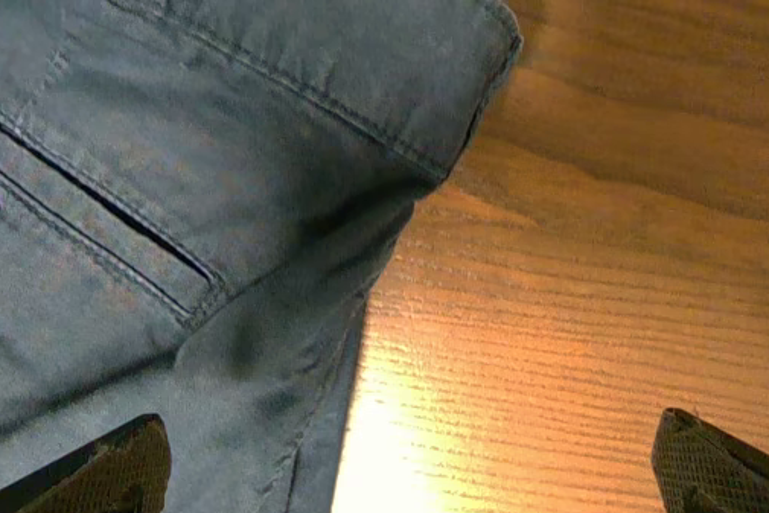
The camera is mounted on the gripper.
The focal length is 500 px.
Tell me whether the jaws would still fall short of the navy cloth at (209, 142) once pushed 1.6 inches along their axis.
Yes
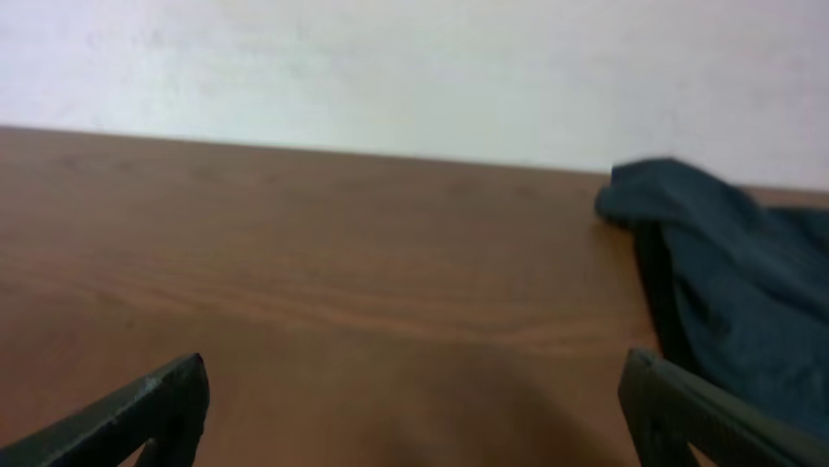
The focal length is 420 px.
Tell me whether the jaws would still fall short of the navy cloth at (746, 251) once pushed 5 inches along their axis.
Yes
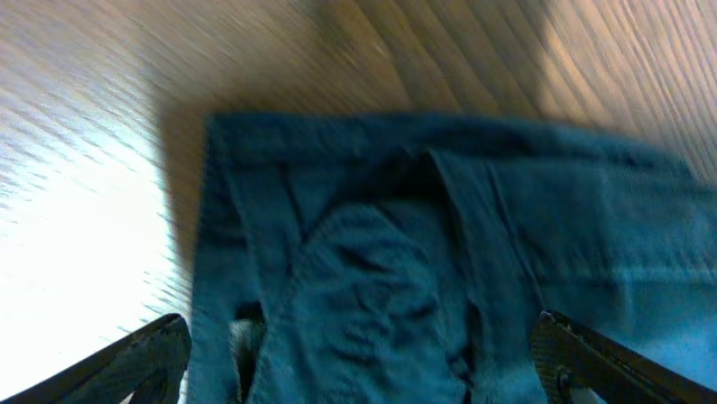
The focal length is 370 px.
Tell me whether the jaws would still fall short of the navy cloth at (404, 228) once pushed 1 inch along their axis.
Yes
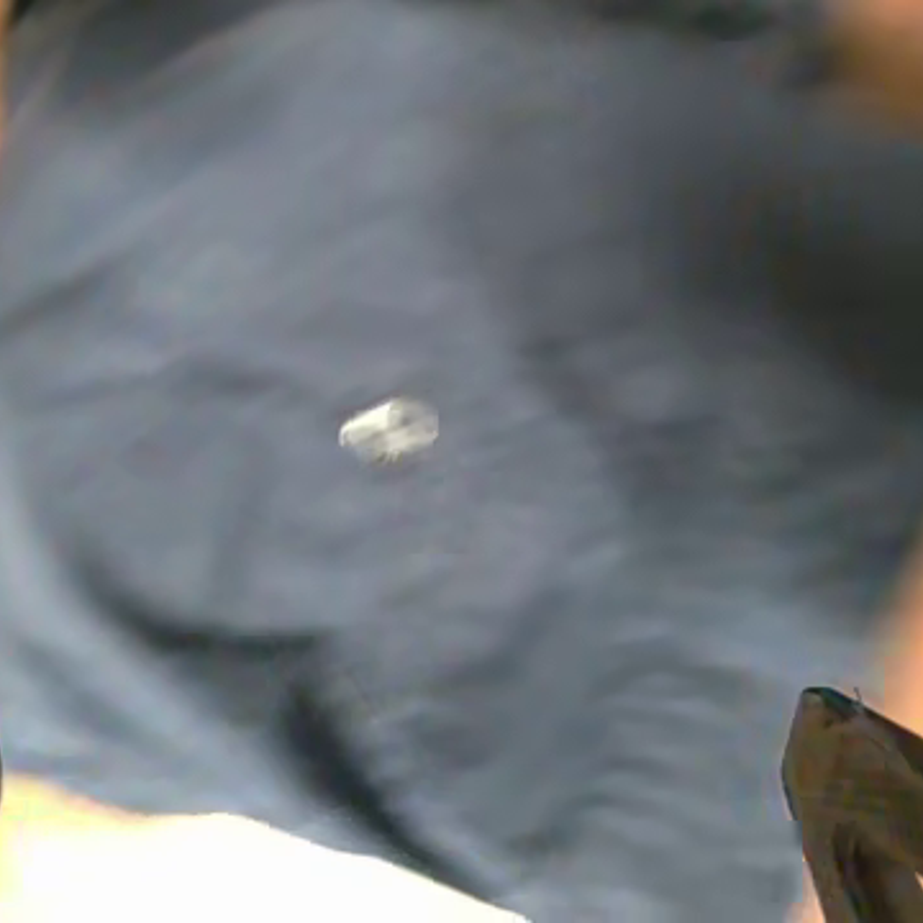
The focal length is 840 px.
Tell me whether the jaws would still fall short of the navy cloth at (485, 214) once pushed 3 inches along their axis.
Yes
